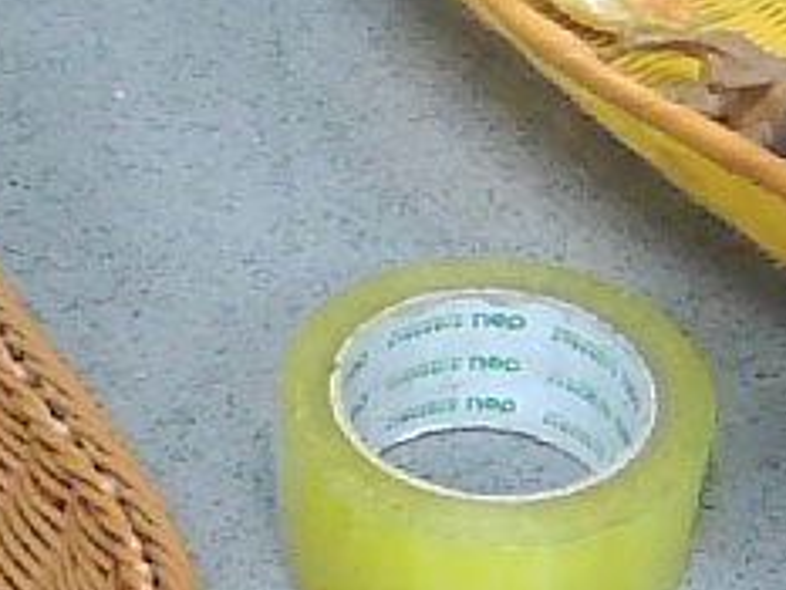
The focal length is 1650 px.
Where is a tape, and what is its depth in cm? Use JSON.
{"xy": [470, 584], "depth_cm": 38.3}
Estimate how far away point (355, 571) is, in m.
0.395
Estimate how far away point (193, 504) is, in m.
0.445
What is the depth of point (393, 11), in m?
0.643
